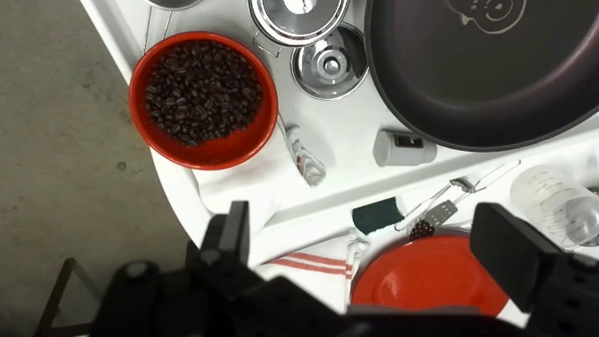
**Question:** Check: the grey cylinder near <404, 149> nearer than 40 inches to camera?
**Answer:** yes

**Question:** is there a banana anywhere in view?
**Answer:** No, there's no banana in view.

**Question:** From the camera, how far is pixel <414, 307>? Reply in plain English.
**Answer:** Maybe 27.1 inches.

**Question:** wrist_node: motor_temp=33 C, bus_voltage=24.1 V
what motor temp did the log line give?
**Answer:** 33 C

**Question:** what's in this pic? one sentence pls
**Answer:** A gripper's view of a white tray-like surface holding a red bowl of coffee beans, a dark pan, metal cookware, cloths and a red dish.

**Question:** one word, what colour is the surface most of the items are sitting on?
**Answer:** White

